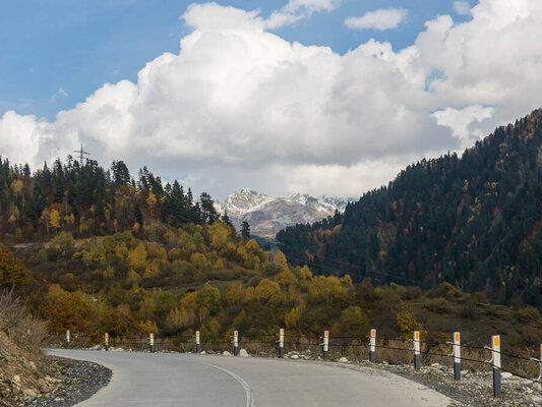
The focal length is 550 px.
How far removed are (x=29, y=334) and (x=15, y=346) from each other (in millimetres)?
1711

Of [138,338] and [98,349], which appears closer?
[98,349]

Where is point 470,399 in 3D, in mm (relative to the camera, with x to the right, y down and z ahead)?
(4418, 4341, 12313)

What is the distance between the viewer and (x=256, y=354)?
29.1 metres

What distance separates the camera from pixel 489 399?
12515 mm

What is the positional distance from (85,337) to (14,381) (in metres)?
49.7

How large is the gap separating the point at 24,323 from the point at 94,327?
57518 mm

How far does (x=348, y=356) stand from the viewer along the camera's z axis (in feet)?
79.5

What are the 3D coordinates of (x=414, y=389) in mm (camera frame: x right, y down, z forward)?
(3413, 4420, 13205)

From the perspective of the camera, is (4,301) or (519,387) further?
(4,301)

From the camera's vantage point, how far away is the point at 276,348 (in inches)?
1203

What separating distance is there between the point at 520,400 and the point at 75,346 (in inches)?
1764

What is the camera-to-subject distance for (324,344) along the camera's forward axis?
2367 cm

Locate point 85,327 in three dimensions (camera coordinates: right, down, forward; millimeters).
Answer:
(-23727, 15837, 70490)

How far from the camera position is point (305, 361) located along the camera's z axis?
73.0 feet

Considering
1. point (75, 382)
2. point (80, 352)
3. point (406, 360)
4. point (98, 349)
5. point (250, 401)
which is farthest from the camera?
point (98, 349)

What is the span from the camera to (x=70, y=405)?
11964mm

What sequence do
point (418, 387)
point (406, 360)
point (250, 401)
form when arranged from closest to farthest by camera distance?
point (250, 401), point (418, 387), point (406, 360)

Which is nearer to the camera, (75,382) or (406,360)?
(75,382)

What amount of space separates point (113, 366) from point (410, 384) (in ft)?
42.1

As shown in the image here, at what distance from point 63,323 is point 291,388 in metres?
63.4

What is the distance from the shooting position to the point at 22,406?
1176cm

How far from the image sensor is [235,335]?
2868 centimetres
